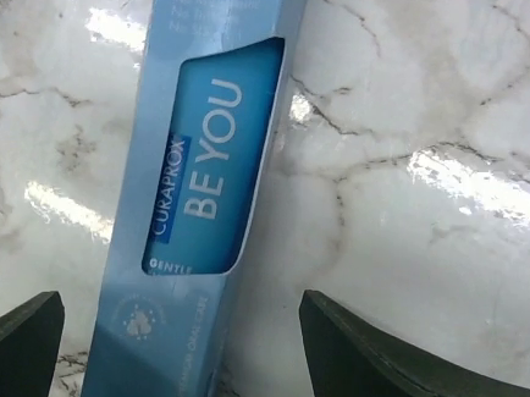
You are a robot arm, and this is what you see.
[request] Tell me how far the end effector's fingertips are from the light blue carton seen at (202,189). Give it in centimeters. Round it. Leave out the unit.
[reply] 4
